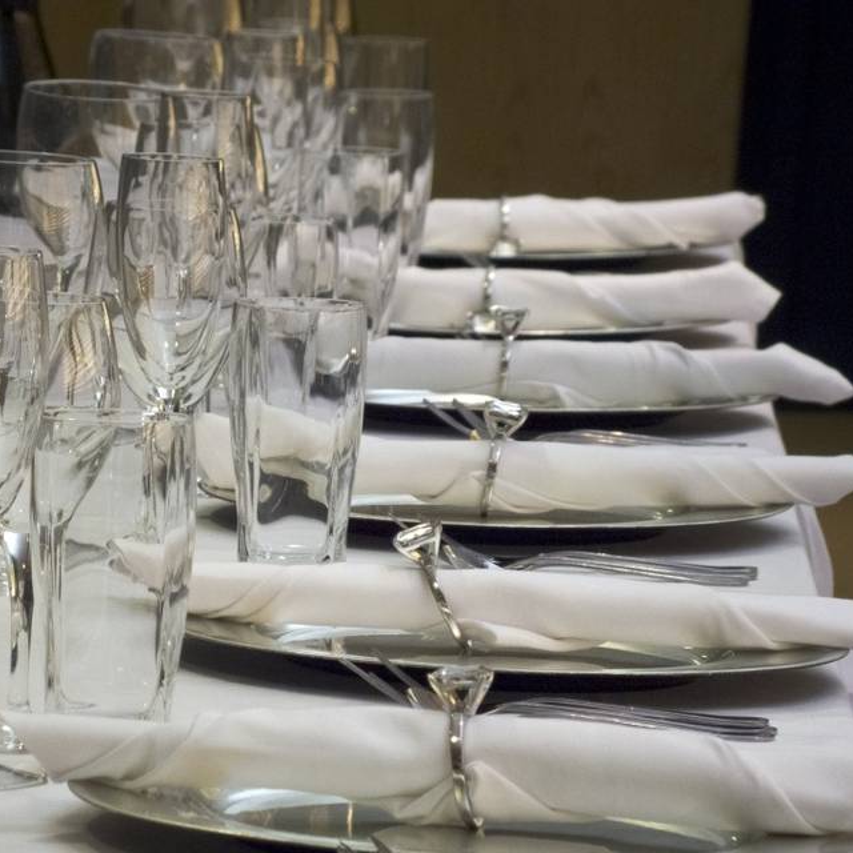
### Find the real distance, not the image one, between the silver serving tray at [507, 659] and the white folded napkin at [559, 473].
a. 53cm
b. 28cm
b

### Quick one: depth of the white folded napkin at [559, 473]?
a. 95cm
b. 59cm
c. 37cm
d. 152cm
d

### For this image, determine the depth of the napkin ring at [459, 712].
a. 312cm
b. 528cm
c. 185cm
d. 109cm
d

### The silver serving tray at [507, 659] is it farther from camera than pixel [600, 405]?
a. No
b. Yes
a

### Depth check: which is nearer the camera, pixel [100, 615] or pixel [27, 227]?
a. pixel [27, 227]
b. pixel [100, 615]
b

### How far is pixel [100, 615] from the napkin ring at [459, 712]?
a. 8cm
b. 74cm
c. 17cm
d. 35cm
c

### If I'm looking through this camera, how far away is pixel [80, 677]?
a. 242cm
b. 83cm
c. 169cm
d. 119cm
d

